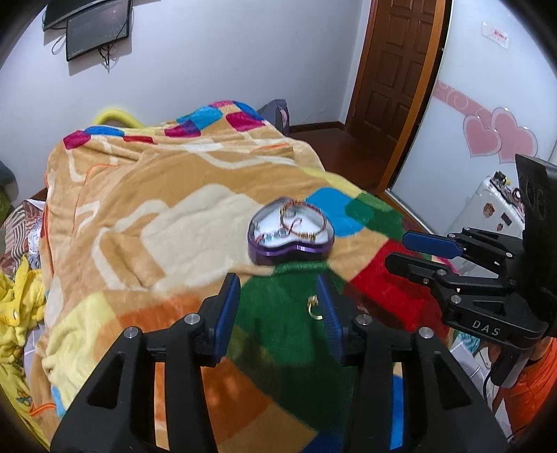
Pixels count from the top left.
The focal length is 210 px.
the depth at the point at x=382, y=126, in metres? The depth is 1.635m.
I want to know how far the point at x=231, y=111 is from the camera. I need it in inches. 26.1in.
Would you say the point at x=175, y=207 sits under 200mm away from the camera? No.
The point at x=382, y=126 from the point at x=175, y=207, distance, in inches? approx 76.3in
